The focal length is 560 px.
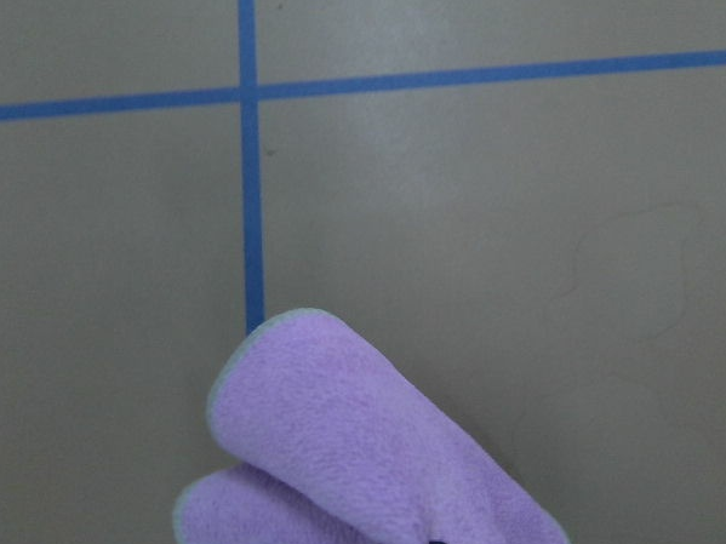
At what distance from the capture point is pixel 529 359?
0.964ft

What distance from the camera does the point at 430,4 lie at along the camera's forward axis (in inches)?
13.41

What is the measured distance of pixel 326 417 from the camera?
0.195m

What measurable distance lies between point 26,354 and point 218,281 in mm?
106

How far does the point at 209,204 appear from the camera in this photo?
0.312m

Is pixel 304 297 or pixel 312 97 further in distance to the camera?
pixel 312 97

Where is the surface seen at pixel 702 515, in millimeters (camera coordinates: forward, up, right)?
(276, -121, 168)

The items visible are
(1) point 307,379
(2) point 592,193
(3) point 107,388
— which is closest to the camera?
(1) point 307,379

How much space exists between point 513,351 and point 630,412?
0.218 ft

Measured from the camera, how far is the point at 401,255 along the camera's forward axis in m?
0.306

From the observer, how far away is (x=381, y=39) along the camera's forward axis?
335 mm

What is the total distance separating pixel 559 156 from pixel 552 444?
15.8 cm

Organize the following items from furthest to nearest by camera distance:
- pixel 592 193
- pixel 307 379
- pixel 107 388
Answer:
pixel 592 193
pixel 107 388
pixel 307 379

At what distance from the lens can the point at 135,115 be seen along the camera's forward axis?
1.063 ft

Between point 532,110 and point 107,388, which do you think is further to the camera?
point 532,110

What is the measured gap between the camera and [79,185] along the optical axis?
315 mm

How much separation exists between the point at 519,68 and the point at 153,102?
21.6 centimetres

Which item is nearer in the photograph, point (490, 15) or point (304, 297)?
point (304, 297)

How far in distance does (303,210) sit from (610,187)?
173 millimetres

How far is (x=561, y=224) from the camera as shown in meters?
0.310

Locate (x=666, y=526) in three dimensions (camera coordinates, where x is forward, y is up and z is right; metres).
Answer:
(0.275, -0.126, 0.150)

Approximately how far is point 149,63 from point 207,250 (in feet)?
0.399

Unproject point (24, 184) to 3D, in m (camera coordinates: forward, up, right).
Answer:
(0.315, 0.049, -0.190)
